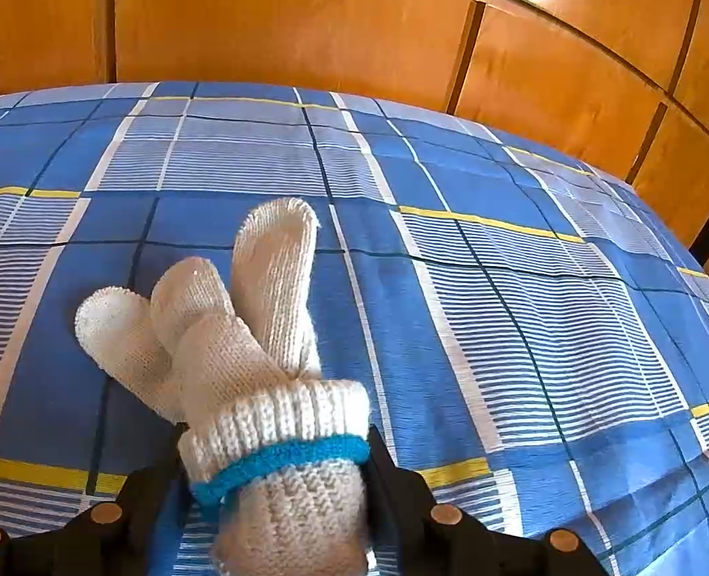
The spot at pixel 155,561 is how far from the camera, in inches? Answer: 2.2 inches.
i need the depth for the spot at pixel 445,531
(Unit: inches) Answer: 2.7 inches.
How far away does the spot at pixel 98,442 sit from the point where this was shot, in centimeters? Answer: 10.0 centimeters.
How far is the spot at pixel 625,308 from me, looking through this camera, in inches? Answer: 9.6 inches.
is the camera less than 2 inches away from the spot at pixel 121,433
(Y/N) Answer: N.
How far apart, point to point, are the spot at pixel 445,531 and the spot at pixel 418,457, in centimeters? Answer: 5.9 centimeters.
